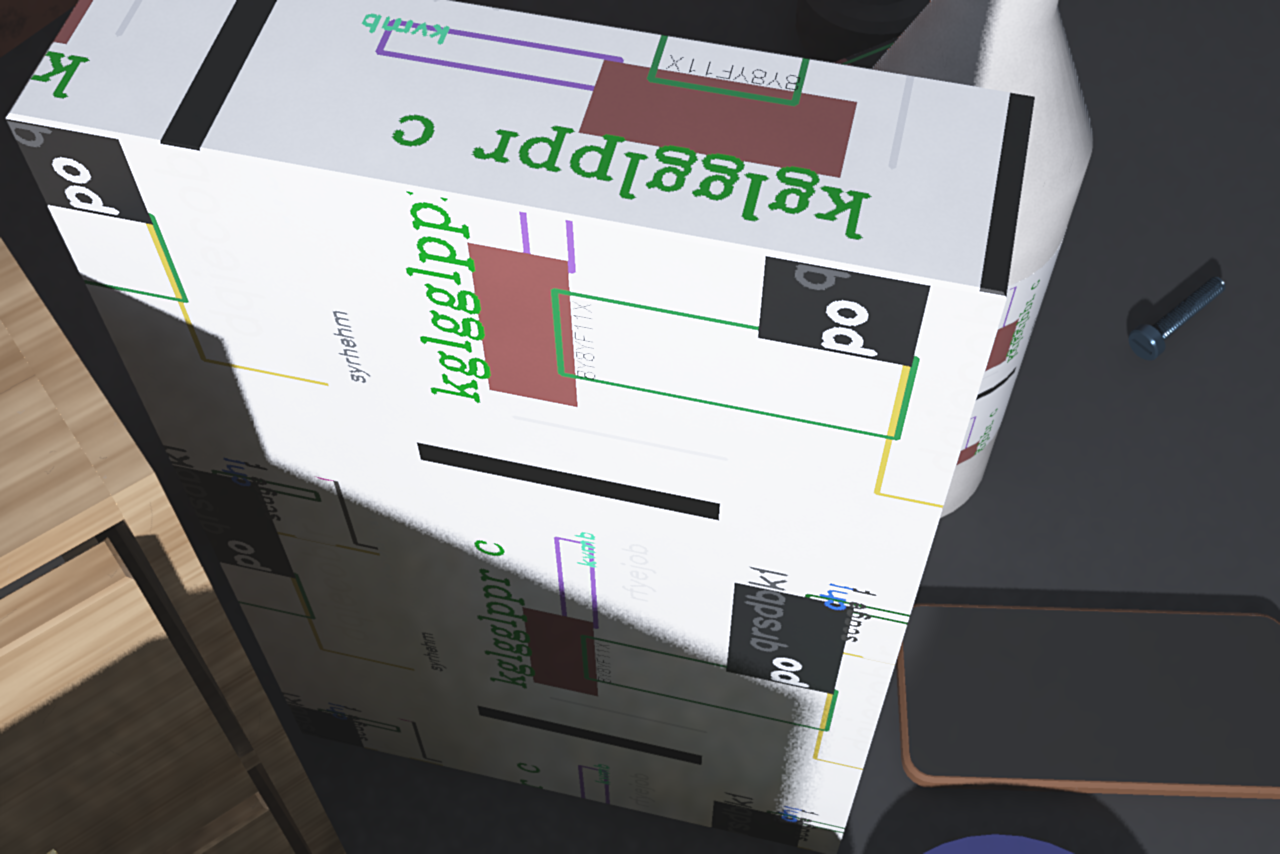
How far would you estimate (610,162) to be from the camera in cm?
30.8

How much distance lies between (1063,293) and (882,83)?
0.400 m

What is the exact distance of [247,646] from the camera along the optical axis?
0.606 metres

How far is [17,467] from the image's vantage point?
32.1 centimetres

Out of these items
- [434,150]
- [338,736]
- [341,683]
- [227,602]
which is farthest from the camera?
[227,602]

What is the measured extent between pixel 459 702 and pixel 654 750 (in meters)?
0.066

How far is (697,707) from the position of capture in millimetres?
480

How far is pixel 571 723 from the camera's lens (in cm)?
51.4

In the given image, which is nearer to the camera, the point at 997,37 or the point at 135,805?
the point at 135,805

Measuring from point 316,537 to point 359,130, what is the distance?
162mm

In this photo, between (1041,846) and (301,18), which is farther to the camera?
(1041,846)

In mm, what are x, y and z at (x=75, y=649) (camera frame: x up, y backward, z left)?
(-45, -325, 115)

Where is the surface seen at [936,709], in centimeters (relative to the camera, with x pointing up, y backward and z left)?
(-10.3, -58.1, -10.8)

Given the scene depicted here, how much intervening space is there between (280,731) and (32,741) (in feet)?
0.324

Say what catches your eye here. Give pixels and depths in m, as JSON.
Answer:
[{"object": "box", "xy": [545, 370], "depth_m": 0.346}]

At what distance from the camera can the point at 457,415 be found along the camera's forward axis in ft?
1.217

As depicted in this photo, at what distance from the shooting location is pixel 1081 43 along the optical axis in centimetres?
77.9

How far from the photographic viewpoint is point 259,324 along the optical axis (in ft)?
1.176
